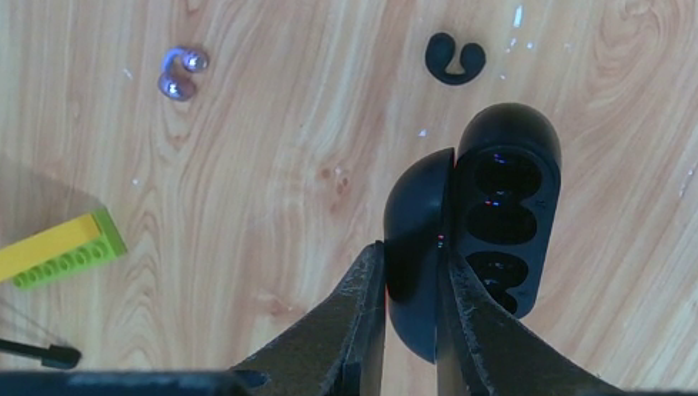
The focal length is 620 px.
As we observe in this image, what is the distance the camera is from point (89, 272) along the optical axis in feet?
1.388

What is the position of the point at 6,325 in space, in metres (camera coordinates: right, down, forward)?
(-0.246, 0.092, 0.477)

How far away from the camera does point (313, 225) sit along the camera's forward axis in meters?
0.339

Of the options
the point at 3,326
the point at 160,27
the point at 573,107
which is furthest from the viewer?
the point at 3,326

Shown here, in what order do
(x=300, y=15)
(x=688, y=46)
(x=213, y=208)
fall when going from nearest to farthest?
1. (x=688, y=46)
2. (x=300, y=15)
3. (x=213, y=208)

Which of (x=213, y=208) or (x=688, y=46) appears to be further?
(x=213, y=208)

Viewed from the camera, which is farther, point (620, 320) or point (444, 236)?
point (620, 320)

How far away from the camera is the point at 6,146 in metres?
0.418

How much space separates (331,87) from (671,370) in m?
0.214

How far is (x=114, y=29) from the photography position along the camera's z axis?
1.159 feet

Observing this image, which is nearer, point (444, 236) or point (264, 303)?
point (444, 236)

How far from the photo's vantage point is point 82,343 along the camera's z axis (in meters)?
0.450

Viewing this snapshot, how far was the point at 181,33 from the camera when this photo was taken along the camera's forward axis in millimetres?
336

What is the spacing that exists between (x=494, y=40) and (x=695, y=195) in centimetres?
11.1

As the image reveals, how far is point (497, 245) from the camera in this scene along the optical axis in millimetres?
146

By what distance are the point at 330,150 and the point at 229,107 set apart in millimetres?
62

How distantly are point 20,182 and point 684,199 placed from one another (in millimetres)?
395

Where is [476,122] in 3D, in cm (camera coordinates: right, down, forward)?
(3.0, -1.8, 14.0)

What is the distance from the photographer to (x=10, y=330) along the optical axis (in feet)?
1.563

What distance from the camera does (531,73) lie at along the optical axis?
0.266 m

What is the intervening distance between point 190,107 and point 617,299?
0.244 metres

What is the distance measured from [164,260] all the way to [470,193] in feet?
0.961

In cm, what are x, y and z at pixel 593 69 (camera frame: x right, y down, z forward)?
(10.5, -5.5, 25.4)
